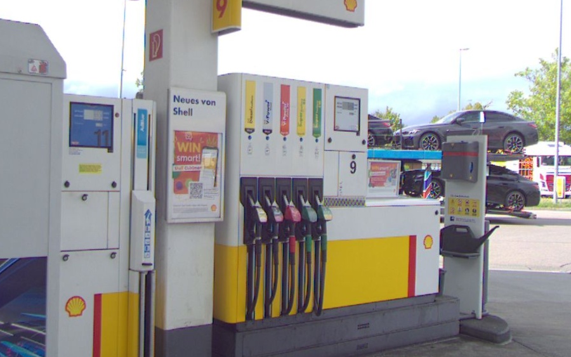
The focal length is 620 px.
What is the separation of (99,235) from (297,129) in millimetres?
1733

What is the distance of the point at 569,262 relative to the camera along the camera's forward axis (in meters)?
12.0

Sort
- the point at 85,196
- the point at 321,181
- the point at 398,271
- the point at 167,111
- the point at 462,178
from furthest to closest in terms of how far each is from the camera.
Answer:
the point at 462,178 → the point at 398,271 → the point at 321,181 → the point at 167,111 → the point at 85,196

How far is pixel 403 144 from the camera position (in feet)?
69.2

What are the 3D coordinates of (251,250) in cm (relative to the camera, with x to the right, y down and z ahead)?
(-25, 49, 446)

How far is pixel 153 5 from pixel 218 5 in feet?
1.47

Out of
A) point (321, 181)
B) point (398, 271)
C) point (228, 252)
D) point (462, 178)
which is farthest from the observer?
point (462, 178)

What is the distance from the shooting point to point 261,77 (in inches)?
179

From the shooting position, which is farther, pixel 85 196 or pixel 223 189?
pixel 223 189

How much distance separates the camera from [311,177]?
483 centimetres

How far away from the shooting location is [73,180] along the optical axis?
3683 millimetres

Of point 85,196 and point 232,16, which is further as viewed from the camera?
point 232,16

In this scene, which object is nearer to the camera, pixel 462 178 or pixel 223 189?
pixel 223 189

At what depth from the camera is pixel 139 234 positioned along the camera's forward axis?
3.86m

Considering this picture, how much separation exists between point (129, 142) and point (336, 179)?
1.84 m

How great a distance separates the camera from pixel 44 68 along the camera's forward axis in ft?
11.1

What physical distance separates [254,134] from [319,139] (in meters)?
0.65

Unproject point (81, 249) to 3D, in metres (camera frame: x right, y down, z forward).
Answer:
(-1.25, 0.42, 3.69)

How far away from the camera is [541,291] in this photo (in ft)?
28.8

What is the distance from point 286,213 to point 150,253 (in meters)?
1.02

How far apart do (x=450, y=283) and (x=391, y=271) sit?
4.49ft

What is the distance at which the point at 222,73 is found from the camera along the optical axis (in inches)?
176

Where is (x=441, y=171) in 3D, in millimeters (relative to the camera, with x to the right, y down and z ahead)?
(1528, -69, 6541)
